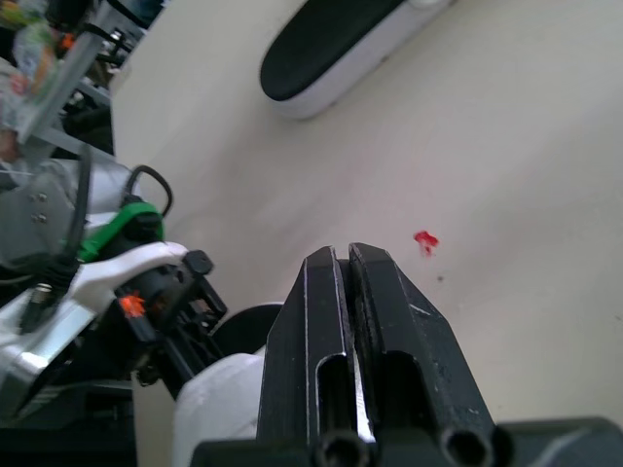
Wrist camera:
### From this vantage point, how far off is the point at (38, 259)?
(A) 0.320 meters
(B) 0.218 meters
B

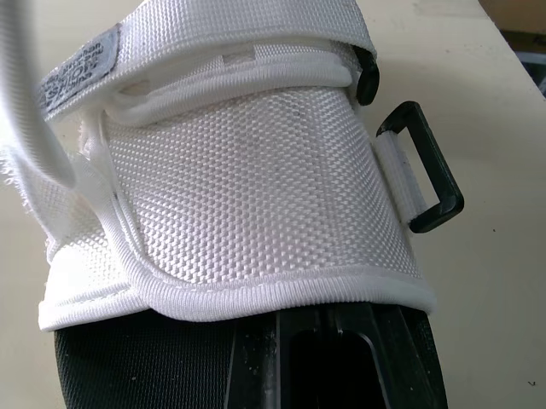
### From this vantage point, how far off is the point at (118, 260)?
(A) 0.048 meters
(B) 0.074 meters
B

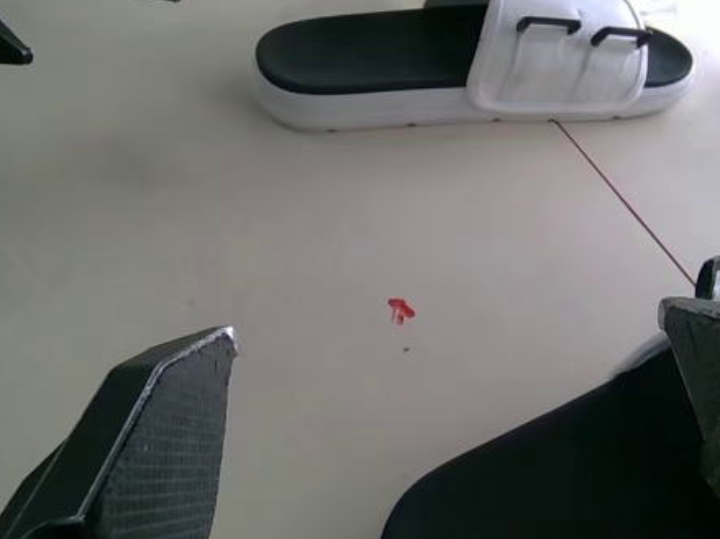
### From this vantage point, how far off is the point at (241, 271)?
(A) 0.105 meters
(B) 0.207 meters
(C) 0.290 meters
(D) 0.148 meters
C

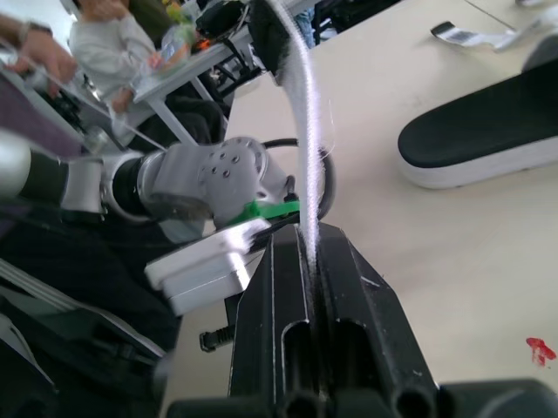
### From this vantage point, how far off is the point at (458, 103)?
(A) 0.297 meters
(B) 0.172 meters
A

